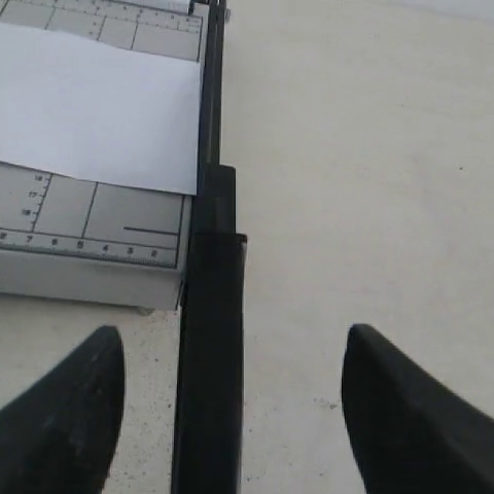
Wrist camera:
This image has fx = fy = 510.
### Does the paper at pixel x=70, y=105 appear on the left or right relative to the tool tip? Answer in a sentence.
In this image, the paper at pixel x=70, y=105 sits on the gripper's left.

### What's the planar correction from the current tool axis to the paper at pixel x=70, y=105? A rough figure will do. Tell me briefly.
Go 8 centimetres to the left and 4 centimetres up.

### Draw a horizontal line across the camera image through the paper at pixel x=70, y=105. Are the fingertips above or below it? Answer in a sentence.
In the camera image, the fingertips are below the paper at pixel x=70, y=105.

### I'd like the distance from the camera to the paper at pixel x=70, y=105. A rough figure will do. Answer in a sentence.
The distance between the lens and the paper at pixel x=70, y=105 is 26 centimetres.

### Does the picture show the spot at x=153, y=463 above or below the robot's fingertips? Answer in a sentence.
In the picture, the spot at x=153, y=463 is below the robot's fingertips.

